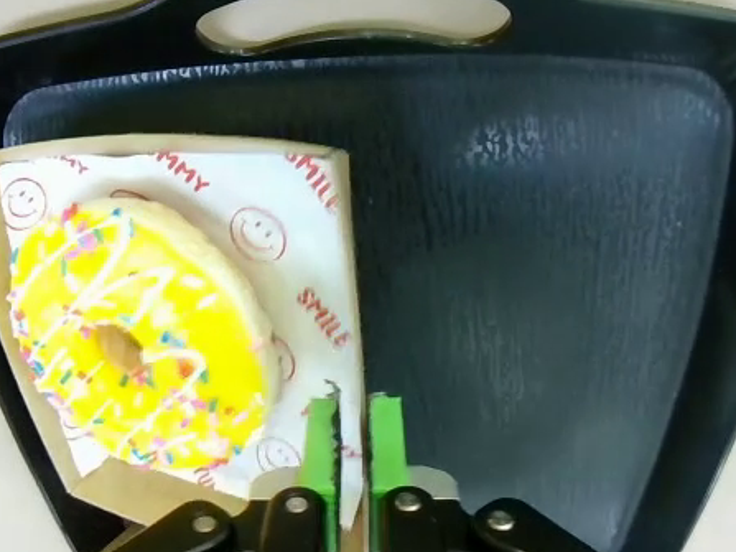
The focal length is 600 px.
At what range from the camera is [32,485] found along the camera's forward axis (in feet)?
0.870

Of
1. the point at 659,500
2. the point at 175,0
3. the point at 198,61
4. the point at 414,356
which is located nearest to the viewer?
the point at 175,0

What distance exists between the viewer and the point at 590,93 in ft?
0.551

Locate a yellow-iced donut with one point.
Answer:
(135, 333)

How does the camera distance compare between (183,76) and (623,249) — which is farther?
(623,249)

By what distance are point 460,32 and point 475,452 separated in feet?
0.519

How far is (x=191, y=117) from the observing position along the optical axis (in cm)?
17.5

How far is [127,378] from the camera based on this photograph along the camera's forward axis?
160 mm

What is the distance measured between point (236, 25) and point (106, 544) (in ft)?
0.794

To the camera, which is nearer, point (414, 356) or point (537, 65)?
point (537, 65)

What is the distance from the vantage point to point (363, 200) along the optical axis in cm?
18.6

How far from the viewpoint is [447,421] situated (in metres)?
0.225

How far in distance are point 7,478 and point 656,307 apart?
1.039 ft

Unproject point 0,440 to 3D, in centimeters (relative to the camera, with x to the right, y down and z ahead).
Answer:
(-18.2, 8.2, 25.1)

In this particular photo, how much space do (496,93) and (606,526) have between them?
209 mm

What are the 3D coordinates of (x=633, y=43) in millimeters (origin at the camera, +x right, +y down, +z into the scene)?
(77, -67, 153)

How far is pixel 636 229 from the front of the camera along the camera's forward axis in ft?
0.613

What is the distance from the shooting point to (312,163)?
0.136m
